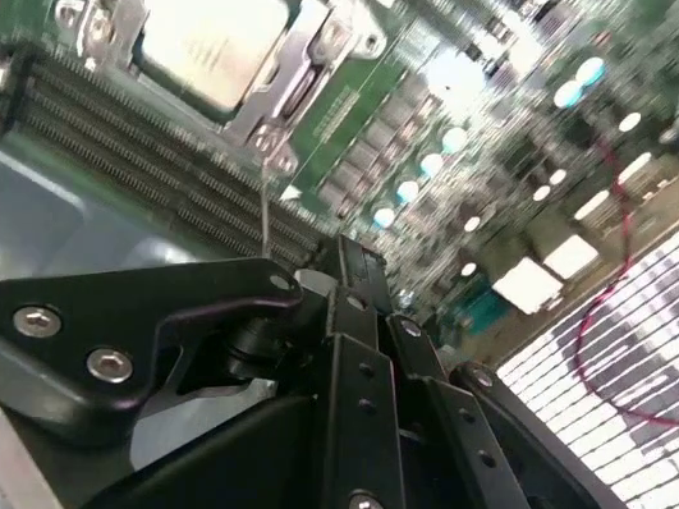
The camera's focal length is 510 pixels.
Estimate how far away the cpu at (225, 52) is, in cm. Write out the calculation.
Real size ≈ 4.7 cm
Opposite edges: (143, 52), (274, 52)
Size in pixels = 274 − 143 = 131 px
Depth = focal length × real size / size in pixels = 510 × 4.7 / 131 = 18.3 cm
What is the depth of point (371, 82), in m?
0.189
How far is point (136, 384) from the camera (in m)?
0.072
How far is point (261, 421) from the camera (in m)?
0.081
